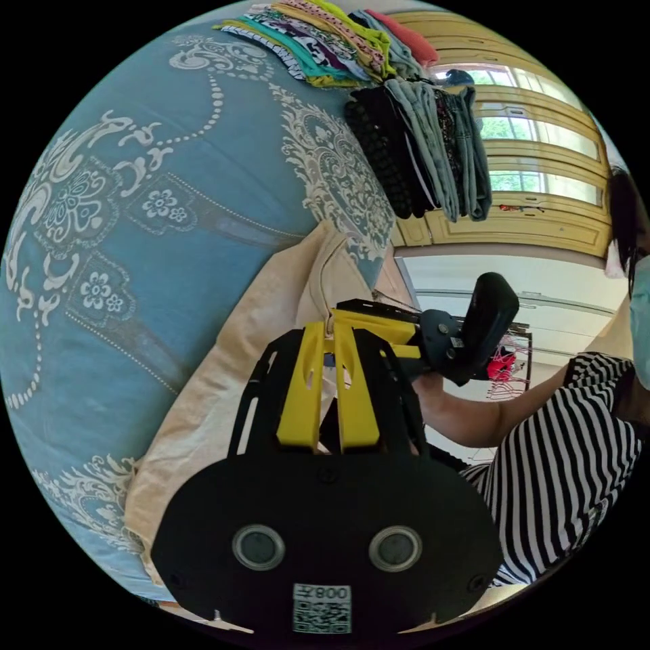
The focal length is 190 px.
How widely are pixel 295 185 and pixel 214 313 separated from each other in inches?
9.70

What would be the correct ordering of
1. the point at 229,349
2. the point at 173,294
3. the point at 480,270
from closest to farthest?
the point at 173,294 → the point at 229,349 → the point at 480,270

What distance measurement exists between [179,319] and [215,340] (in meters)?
0.054

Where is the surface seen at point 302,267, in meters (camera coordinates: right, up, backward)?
(-0.044, 0.102, -0.297)

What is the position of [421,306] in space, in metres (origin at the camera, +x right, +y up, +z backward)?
(1.329, 0.341, -2.557)

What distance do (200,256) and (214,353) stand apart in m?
0.124

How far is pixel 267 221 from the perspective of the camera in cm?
24.4

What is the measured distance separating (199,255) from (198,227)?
1.39 inches

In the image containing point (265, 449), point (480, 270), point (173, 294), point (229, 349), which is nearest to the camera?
point (265, 449)

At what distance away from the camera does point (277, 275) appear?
0.879 feet

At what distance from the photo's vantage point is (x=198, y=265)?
0.186 m

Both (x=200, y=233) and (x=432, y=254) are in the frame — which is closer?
(x=200, y=233)

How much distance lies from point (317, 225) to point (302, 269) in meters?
0.095

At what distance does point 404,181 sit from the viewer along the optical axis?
424mm

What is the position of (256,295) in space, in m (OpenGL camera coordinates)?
(-0.102, 0.048, -0.251)

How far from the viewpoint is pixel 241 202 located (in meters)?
0.208

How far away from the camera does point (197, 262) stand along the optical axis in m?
0.185

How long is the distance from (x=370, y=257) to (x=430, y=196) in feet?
0.923

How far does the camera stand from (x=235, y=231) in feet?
0.698

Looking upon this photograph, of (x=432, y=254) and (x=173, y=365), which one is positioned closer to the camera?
(x=173, y=365)

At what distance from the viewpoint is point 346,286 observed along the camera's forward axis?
14.69 inches

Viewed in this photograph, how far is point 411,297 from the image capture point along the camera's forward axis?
8.062 ft
